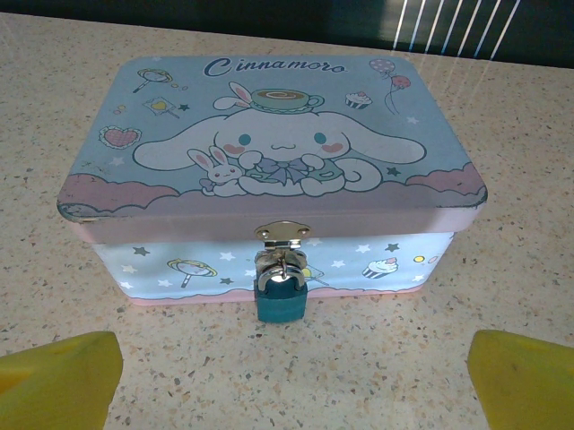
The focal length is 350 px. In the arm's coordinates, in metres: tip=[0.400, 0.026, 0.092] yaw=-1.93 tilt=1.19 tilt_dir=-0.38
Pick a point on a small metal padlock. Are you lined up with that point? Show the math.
Small metal padlock: pixel (280, 287)
Where the gripper would land if lowered vertically: (283, 420)
Offset right in the picture ≈ -0.004 m
Offset up in the picture ≈ 0.050 m
Picture right, in the arm's axes = (cos(yaw), sin(yaw)) = (cos(-1.93), sin(-1.93)) = (-0.352, -0.936)
Picture up, in the arm's axes = (-sin(yaw), cos(yaw)) = (0.936, -0.352)
Move = offset right · picture right + offset up · picture up = -0.004 · (-0.352, -0.936) + 0.050 · (0.936, -0.352) = (0.048, -0.014) m
Goal = tip + move = (0.400, 0.026) + (0.048, -0.014) = (0.448, 0.012) m
Distance to move = √(0.048² + (-0.014)²) = 0.050 m
Lined up (within 0.02 m)? 0.050 ≥ 0.02, so no
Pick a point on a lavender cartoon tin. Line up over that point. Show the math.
Lavender cartoon tin: pixel (206, 150)
Where the gripper would land if lowered vertically: (283, 420)
Offset right in the picture ≈ -0.038 m
Offset up in the picture ≈ 0.089 m
Picture right, in the arm's axes = (cos(yaw), sin(yaw)) = (cos(-1.93), sin(-1.93)) = (-0.352, -0.936)
Picture up, in the arm's axes = (-sin(yaw), cos(yaw)) = (0.936, -0.352)
Move = offset right · picture right + offset up · picture up = -0.038 · (-0.352, -0.936) + 0.089 · (0.936, -0.352) = (0.097, 0.004) m
Goal = tip + move = (0.400, 0.026) + (0.097, 0.004) = (0.497, 0.030) m
Distance to move = √(0.097² + 0.004²) = 0.097 m
Lined up before the move (within 0.02 m)? 0.097 ≥ 0.02, so no
